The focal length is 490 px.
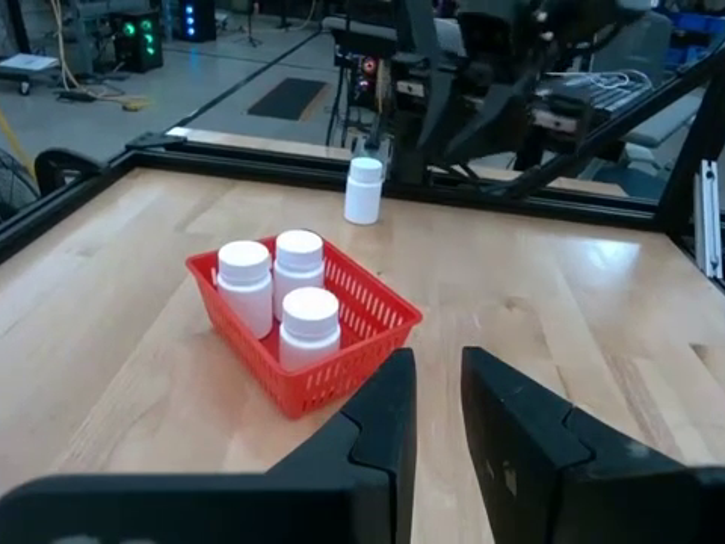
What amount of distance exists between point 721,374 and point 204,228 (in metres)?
0.520

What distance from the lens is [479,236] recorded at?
588mm

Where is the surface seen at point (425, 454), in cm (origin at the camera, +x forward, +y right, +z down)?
(31.4, 4.1, 11.8)

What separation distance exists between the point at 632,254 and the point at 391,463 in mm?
619

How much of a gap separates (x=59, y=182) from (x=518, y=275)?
546 mm

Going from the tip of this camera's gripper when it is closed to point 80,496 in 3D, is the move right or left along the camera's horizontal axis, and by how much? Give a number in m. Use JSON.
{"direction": "left", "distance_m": 0.037}

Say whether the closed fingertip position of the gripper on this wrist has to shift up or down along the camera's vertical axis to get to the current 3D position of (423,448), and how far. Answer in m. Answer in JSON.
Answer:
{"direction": "down", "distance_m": 0.095}

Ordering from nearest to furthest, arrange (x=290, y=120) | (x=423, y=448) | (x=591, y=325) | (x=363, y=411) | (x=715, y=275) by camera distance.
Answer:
(x=363, y=411) → (x=423, y=448) → (x=591, y=325) → (x=715, y=275) → (x=290, y=120)

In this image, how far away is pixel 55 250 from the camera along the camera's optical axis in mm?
481

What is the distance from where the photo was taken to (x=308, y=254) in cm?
37.6

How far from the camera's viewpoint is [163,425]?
31.9 cm

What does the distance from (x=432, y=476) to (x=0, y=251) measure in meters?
0.429

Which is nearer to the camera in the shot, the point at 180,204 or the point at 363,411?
the point at 363,411

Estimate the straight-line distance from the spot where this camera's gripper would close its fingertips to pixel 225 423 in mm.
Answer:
252

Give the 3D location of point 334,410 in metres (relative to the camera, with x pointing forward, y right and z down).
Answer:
(0.340, -0.019, 0.096)

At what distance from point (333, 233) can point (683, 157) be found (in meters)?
0.457

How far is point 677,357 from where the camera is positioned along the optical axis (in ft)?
1.376

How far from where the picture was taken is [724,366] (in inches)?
16.22

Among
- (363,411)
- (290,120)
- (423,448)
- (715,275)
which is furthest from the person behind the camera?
(290,120)

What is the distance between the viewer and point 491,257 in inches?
21.50

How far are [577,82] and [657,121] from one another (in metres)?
0.234

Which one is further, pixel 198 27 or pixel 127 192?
pixel 198 27

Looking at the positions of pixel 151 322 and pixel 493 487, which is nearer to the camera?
pixel 493 487

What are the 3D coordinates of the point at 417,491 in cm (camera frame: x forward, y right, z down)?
(29.0, 3.3, 13.2)

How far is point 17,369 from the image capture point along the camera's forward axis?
34.8 centimetres

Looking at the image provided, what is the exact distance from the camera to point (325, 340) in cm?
32.1

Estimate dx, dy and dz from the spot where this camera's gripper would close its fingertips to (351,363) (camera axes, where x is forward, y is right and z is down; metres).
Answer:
(0.217, -0.023, 0.040)
